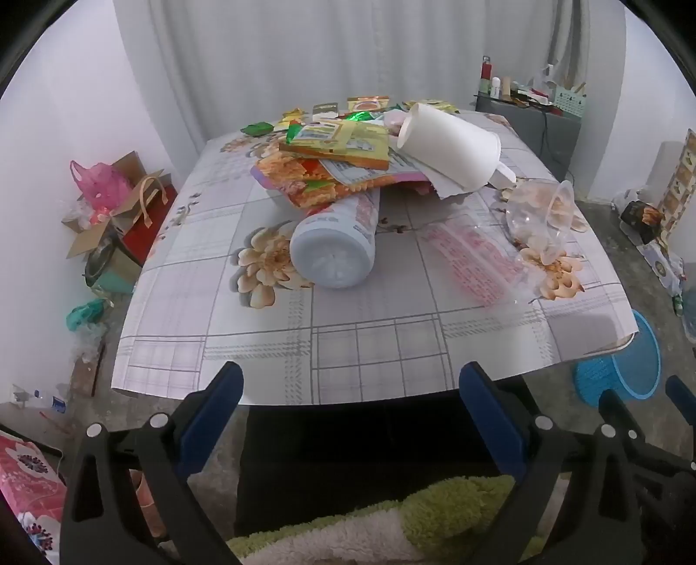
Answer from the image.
Need the farther of pixel [234, 168] and the tabletop at [348, 330] from the camera. -> Pixel [234, 168] sits farther back.
Distance between the tabletop at [348, 330] and pixel [302, 166] please
(Unit: mm) -> The distance is about 147 mm.
Which lies at a shorter distance from the camera: pixel [163, 420] or pixel [526, 178]? -> pixel [163, 420]
depth of pixel [302, 166]
(Unit: mm) -> Close to 215 mm.
How far is pixel [526, 178] from pixel [493, 410]? (Unit: mm) -> My estimate is 370 mm.
What is the depth value of pixel [493, 410]? (Unit: mm) -> 74 mm from the camera.
How far does the camera sit from pixel [255, 141]? (Unit: mm) -> Depth: 474 mm.
